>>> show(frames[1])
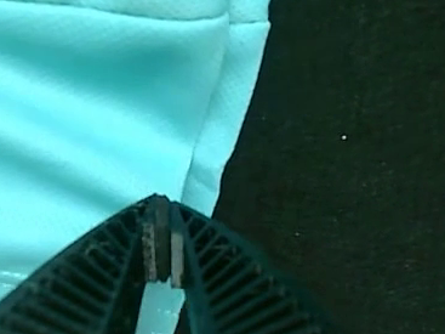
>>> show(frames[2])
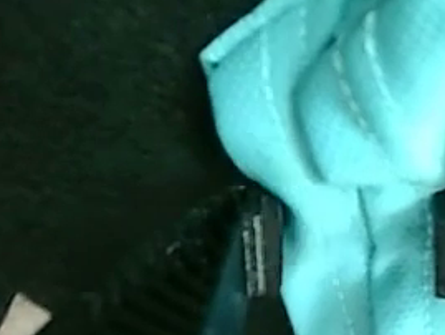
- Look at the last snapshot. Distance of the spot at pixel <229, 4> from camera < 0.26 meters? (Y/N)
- Y.
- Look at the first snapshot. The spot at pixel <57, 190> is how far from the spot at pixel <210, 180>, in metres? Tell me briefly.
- Close to 0.040 meters.
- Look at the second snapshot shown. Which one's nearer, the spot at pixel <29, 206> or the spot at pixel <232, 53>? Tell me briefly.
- The spot at pixel <232, 53>, it seems.
